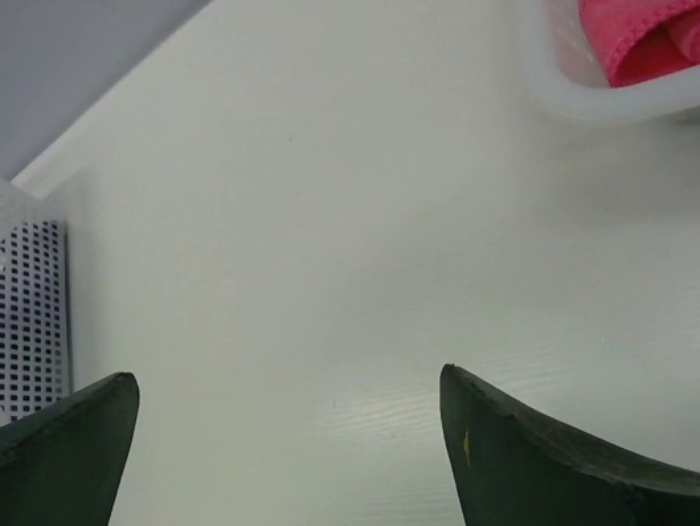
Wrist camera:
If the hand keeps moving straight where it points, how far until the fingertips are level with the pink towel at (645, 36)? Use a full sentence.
Measured along the approach axis, the fingertips are short of the pink towel at (645, 36) by 13.4 cm.

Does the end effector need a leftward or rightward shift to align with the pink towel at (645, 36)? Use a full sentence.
Horizontally, the pink towel at (645, 36) is offset from the gripper to the right.

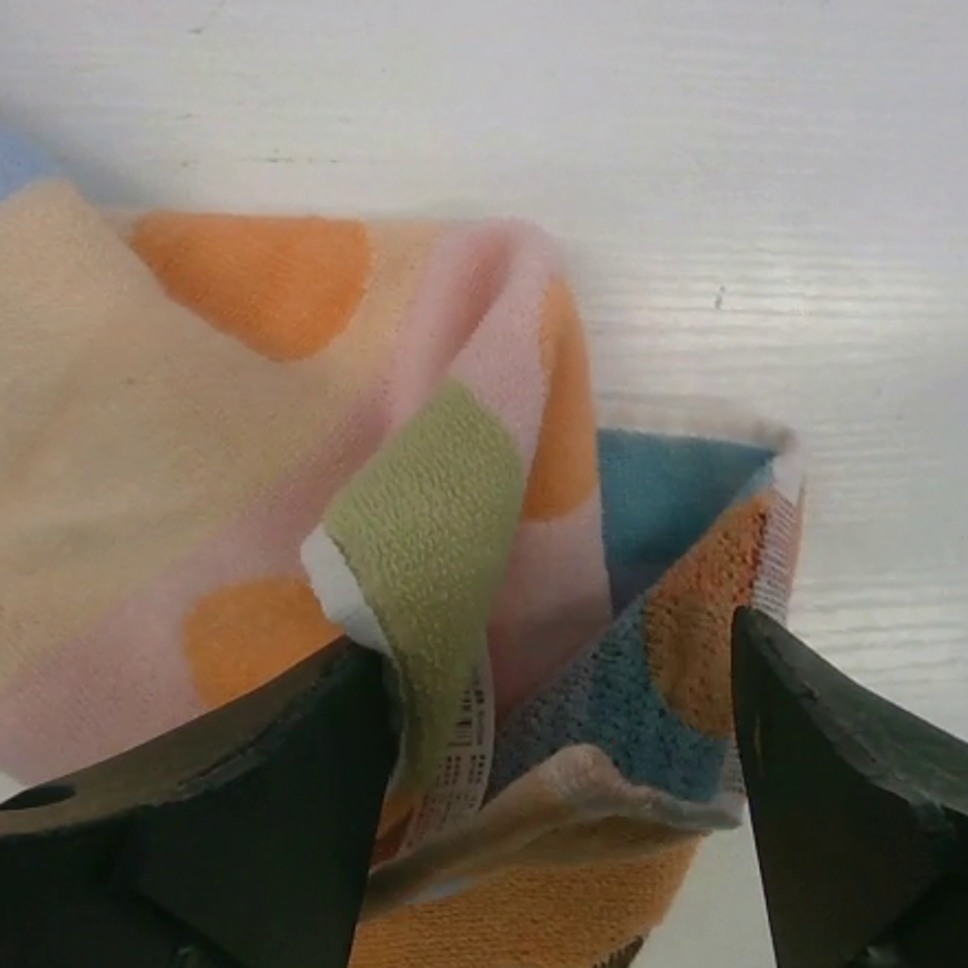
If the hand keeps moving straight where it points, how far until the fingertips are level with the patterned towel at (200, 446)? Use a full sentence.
Measured along the approach axis, the fingertips are short of the patterned towel by 3.2 cm.

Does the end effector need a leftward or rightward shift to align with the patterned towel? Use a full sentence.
Horizontally, the patterned towel is offset from the gripper to the left.

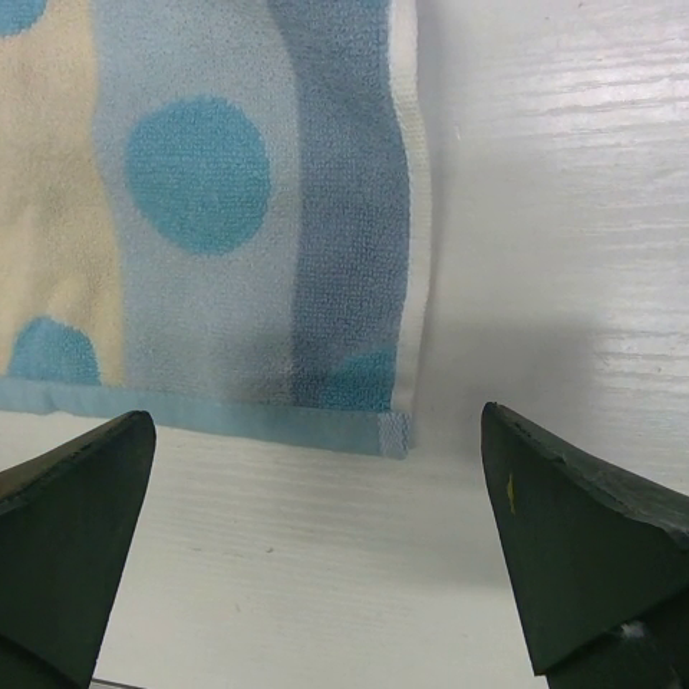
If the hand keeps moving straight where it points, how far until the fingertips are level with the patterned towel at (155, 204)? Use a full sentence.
Measured along the approach axis, the fingertips are short of the patterned towel by 6.4 cm.

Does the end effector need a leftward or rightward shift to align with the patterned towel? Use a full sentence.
Horizontally, the patterned towel is offset from the gripper to the left.

